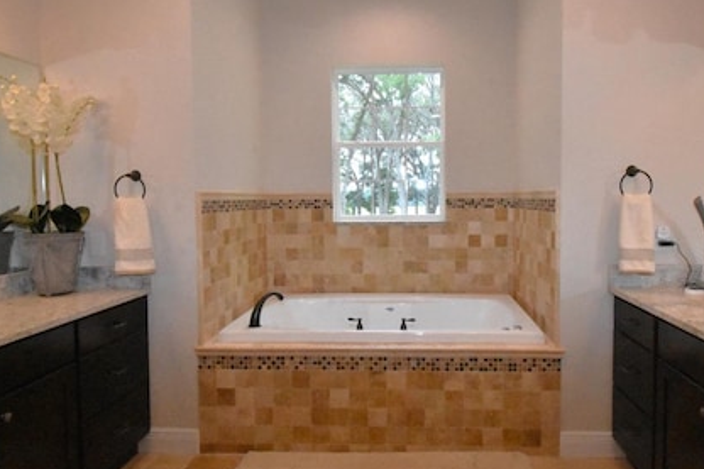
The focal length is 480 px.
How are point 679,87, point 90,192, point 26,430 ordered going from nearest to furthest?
point 26,430 < point 679,87 < point 90,192

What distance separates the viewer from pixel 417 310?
10.9 ft

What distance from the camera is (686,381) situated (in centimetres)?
173

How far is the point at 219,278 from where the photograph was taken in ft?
9.32

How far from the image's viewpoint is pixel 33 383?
1940 millimetres

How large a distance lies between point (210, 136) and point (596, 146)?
6.77 ft

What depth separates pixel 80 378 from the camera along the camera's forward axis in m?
2.18

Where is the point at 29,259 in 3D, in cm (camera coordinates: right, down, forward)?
(-158, 12, 258)

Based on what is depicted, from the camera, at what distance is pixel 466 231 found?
3.47 meters

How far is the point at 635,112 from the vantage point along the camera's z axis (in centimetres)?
230

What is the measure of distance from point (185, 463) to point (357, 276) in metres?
1.59

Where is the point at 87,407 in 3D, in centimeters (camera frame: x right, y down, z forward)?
(-112, 73, 222)

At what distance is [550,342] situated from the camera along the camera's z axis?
8.04ft

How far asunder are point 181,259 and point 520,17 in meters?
2.64

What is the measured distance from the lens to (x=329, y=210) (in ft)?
11.8

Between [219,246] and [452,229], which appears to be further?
[452,229]

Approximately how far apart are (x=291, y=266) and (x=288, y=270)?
4cm

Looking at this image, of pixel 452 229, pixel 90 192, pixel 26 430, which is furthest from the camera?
pixel 452 229

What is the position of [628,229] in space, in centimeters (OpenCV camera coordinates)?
(135, -3, 224)

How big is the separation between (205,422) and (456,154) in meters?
2.33

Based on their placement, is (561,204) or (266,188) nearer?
(561,204)

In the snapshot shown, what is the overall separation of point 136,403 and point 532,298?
7.43ft
